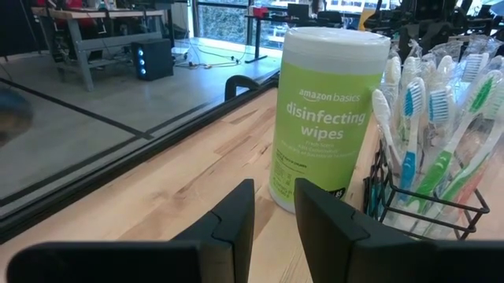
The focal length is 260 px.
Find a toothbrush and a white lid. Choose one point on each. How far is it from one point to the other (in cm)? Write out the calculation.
Toothbrush: pixel (413, 106), depth: about 20.8 cm
White lid: pixel (356, 45), depth: about 22.2 cm
Offset across the image: about 6.9 cm
Depth offset = 22.2 - 20.8 = 1.4 cm
Distance = sqrt(offset across the image^2 + depth offset^2) = sqrt(6.9^2 + 1.4^2) = 7.0 cm
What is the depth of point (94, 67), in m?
3.759
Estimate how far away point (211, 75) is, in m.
3.867
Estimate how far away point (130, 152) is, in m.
0.405
